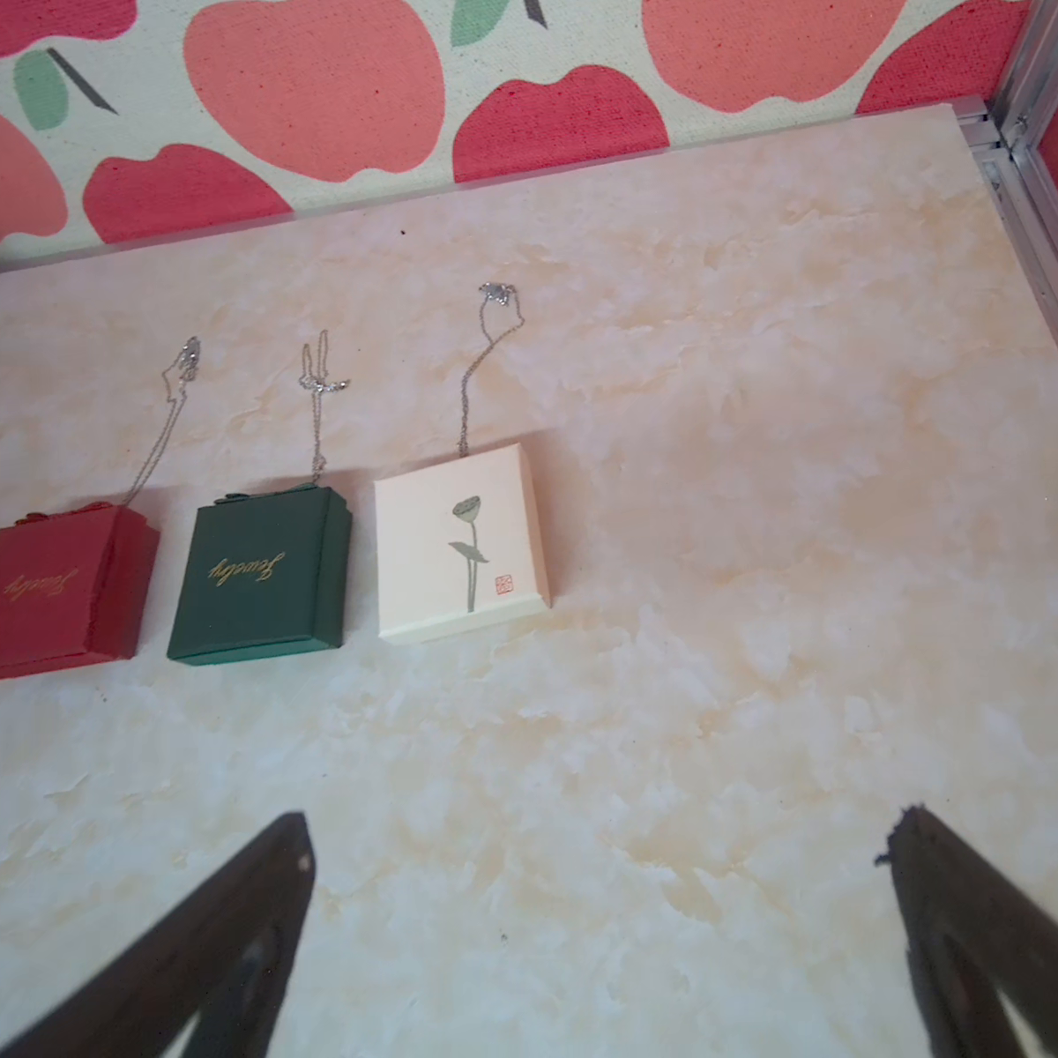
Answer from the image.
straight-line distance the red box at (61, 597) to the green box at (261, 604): 5.1 inches.
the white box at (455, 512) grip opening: 3.5 inches.
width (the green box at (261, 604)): 3.5 inches.
